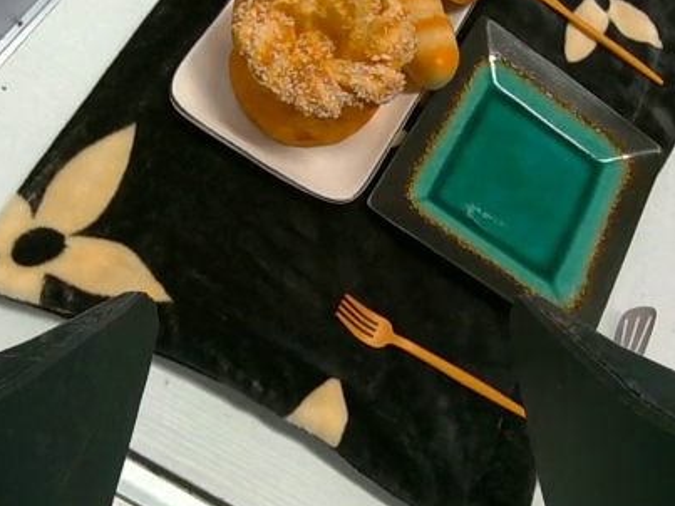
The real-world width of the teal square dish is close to 20.6 cm.
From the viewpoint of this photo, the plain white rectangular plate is 47.5 cm away.
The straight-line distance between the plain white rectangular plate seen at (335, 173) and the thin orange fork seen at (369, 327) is 11.3 cm.
